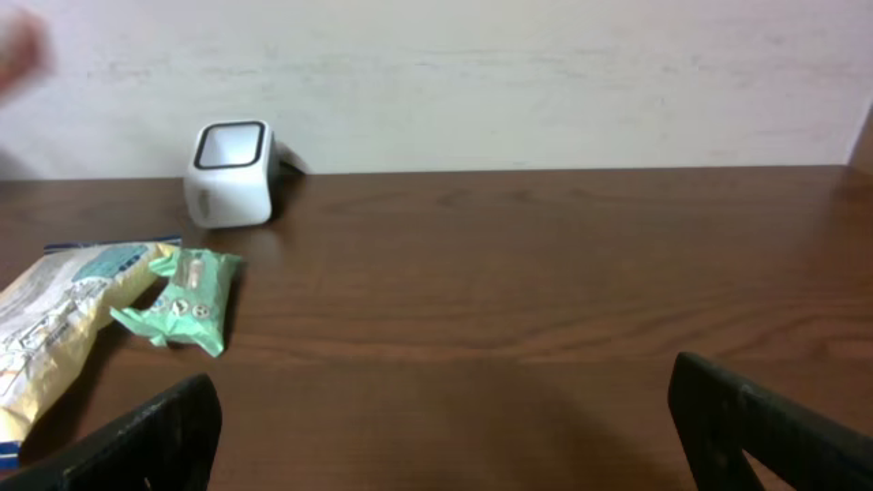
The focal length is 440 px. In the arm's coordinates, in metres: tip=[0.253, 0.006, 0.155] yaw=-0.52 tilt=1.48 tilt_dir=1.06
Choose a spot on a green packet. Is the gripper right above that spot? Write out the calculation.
Green packet: pixel (183, 319)
Where the gripper would land: below the image
Offset right in the image ≈ -0.188 m
Offset up in the image ≈ 0.187 m
Image right, in the arm's axes = (cos(yaw), sin(yaw)) = (cos(-0.52), sin(-0.52)) = (0.868, -0.497)
Image up, in the arm's axes = (-sin(yaw), cos(yaw)) = (0.497, 0.868)
Move = offset right × image right + offset up × image up = -0.188 × (0.868, -0.497) + 0.187 × (0.497, 0.868) = (-0.070, 0.256) m
Target = tip + move = (0.253, 0.006) + (-0.070, 0.256) = (0.183, 0.262) m
Length of the move = √((-0.070)² + 0.256²) = 0.265 m
Lined up (within 0.02 m)? 0.265 ≥ 0.02, so no
